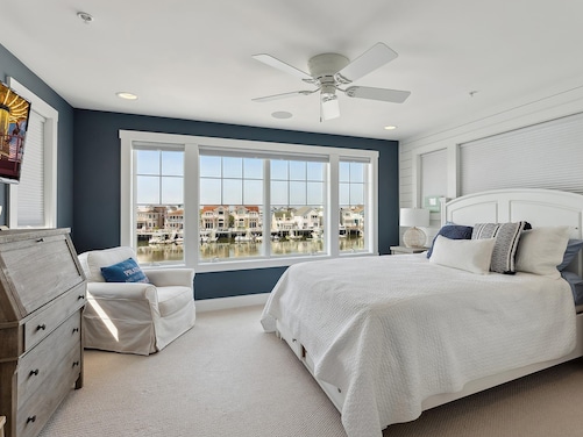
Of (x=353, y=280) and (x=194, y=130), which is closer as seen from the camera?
(x=353, y=280)

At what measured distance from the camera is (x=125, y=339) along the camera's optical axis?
3.07m

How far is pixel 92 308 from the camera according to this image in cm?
312

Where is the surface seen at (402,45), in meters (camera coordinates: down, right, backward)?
(-1.21, 0.78, -2.27)

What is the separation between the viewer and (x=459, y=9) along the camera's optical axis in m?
1.83

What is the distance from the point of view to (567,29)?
1999 mm

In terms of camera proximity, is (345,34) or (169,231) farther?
(169,231)

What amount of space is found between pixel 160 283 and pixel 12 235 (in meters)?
2.08

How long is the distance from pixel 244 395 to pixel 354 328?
1009 mm

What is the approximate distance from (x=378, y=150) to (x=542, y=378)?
361 cm

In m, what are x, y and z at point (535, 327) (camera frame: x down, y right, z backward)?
(0.74, 1.66, -2.15)

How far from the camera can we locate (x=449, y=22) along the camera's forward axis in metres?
1.96

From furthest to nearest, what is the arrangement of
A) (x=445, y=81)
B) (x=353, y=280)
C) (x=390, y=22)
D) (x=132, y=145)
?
(x=132, y=145)
(x=445, y=81)
(x=353, y=280)
(x=390, y=22)

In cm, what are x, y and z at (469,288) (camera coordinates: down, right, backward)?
(46, 116, -209)

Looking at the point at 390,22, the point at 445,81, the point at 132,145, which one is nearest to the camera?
the point at 390,22

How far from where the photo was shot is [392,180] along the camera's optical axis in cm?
527

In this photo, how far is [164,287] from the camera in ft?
12.0

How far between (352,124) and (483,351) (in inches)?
124

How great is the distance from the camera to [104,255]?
3434 mm

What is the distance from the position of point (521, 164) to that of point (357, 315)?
9.05ft

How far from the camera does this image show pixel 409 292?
2.05 m

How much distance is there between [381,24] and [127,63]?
76.6 inches

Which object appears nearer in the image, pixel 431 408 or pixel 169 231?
pixel 431 408
